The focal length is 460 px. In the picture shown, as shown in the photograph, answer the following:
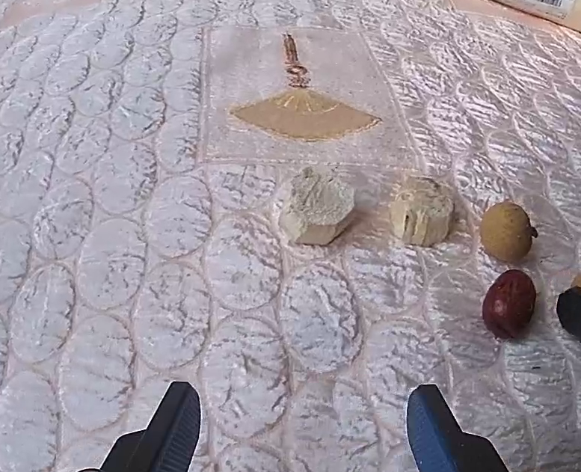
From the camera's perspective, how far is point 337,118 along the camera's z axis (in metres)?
0.235

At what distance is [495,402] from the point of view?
0.150 meters

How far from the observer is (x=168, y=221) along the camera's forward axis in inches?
7.56

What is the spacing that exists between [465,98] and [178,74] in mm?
169

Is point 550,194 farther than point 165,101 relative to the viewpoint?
No

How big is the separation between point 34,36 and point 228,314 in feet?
0.932

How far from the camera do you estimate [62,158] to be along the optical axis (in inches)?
8.43

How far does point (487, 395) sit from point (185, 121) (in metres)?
0.191

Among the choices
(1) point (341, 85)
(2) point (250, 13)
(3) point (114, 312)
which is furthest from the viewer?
(2) point (250, 13)

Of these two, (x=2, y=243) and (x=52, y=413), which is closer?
(x=52, y=413)

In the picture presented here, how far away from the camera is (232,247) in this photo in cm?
18.5

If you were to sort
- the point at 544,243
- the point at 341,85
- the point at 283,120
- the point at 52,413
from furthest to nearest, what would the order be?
the point at 341,85, the point at 283,120, the point at 544,243, the point at 52,413

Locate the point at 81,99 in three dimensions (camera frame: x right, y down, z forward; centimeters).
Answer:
(-12.1, -8.2, 24.3)

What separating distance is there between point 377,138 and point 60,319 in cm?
16.9

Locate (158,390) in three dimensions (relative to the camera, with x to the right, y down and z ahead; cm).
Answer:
(-4.7, 5.3, 15.0)

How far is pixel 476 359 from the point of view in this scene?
0.527 feet

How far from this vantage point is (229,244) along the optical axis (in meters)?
0.186

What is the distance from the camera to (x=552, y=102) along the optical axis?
26.2 centimetres

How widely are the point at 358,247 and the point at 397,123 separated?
0.283ft

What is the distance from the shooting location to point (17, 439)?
0.134 meters

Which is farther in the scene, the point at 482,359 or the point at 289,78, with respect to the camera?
the point at 289,78

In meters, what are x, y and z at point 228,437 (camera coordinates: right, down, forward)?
(-0.021, 0.067, 0.142)

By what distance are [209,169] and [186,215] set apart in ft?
0.097
